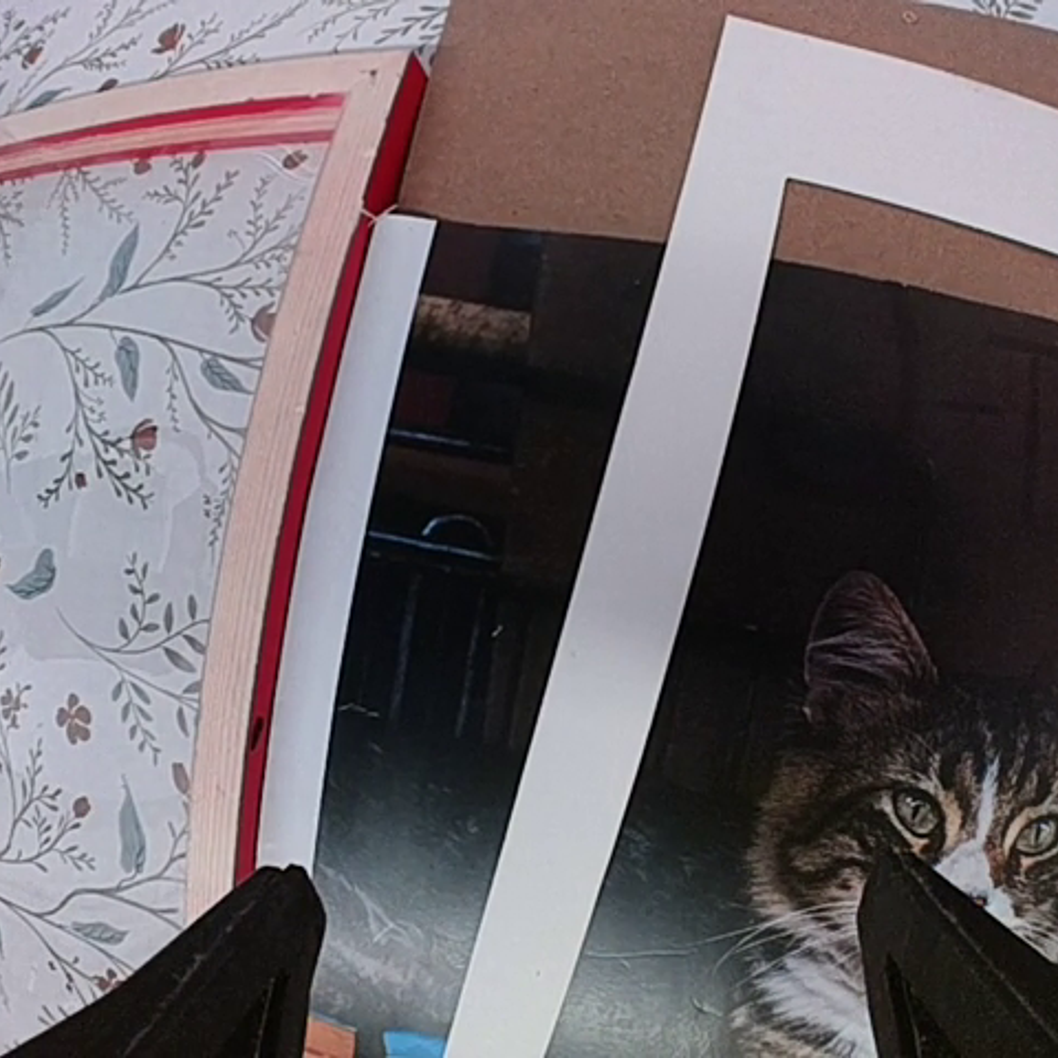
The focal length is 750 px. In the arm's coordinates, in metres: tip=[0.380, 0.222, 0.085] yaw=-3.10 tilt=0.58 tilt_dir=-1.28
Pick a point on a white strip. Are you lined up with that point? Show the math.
White strip: at (373, 353)
Going straight down, the gripper lands at: (634, 790)
Gap right in the image ≈ -0.062 m
Gap up in the image ≈ 0.107 m
Image right, in the arm's axes = (cos(yaw), sin(yaw)) = (cos(-3.10), sin(-3.10)) = (-0.999, -0.042)
Image up, in the arm's axes = (-sin(yaw), cos(yaw)) = (0.042, -0.999)
Move = gap right × image right + gap up × image up = -0.062 × (-0.999, -0.042) + 0.107 × (0.042, -0.999) = (0.066, -0.104) m
New position = tip + move = (0.380, 0.222) + (0.066, -0.104) = (0.446, 0.118) m
Length of the move = √(0.066² + (-0.104)²) = 0.123 m
Lined up (within 0.02 m)? 0.123 ≥ 0.02, so no
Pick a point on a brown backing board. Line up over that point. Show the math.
Brown backing board: at (558, 122)
Going straight down, the gripper lands at: (634, 790)
Gap right in the image ≈ -0.013 m
Gap up in the image ≈ 0.171 m
Image right, in the arm's axes = (cos(yaw), sin(yaw)) = (cos(-3.10), sin(-3.10)) = (-0.999, -0.042)
Image up, in the arm's axes = (-sin(yaw), cos(yaw)) = (0.042, -0.999)
Move = gap right × image right + gap up × image up = -0.013 × (-0.999, -0.042) + 0.171 × (0.042, -0.999) = (0.020, -0.170) m
New position = tip + move = (0.380, 0.222) + (0.020, -0.170) = (0.400, 0.052) m
Length of the move = √(0.020² + (-0.170)²) = 0.171 m
Lined up before moving (within 0.02 m)? 0.171 ≥ 0.02, so no
